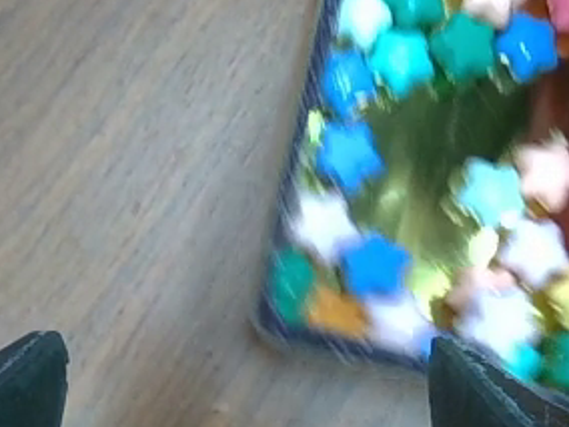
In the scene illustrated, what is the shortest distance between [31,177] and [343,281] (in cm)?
10.9

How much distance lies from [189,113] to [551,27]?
133 mm

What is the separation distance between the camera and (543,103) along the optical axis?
27.5cm

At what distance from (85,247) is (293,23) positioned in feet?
0.354

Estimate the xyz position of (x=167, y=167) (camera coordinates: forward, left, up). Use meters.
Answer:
(0.265, 0.040, 0.016)

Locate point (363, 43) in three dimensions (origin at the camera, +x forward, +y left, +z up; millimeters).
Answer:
(269, -27, 58)

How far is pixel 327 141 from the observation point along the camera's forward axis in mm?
262

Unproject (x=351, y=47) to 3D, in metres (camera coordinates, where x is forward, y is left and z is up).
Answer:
(0.268, -0.023, 0.057)

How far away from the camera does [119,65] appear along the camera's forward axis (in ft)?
0.884

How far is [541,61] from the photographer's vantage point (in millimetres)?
277

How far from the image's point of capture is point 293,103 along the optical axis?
0.276 m

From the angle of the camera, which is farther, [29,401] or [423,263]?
[423,263]

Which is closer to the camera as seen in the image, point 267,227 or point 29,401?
point 29,401

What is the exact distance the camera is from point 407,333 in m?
0.254

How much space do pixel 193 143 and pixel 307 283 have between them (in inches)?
2.45

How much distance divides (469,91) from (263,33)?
0.248 ft

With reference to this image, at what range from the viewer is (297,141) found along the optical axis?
26.6 centimetres

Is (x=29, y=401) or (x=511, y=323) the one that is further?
(x=511, y=323)

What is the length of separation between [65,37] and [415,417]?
17.6cm

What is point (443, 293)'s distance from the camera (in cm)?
25.9

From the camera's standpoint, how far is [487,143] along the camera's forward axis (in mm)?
272
